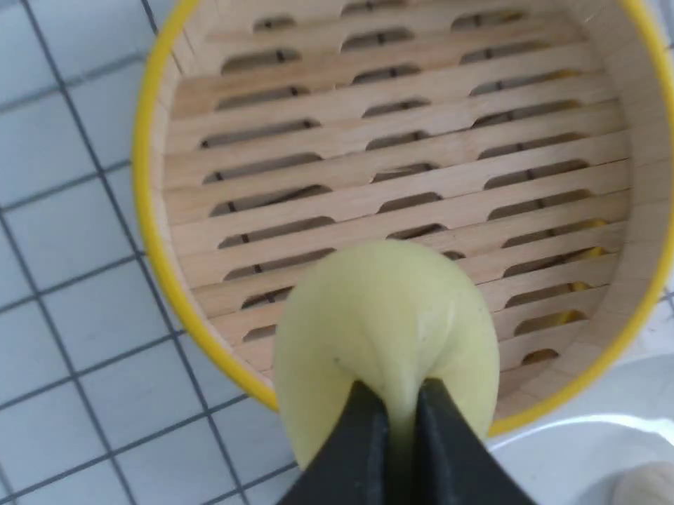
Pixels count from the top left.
Tell me the distance from the viewpoint to the spot at column 159, row 237. I need it in cm. around 24.0 centimeters
Depth estimate for the spot at column 163, row 384, please. I need it in cm. around 30.2 centimeters
how far is it the spot at column 472, row 444 to the spot at column 569, row 256
I need it in cm. around 21.6 centimeters
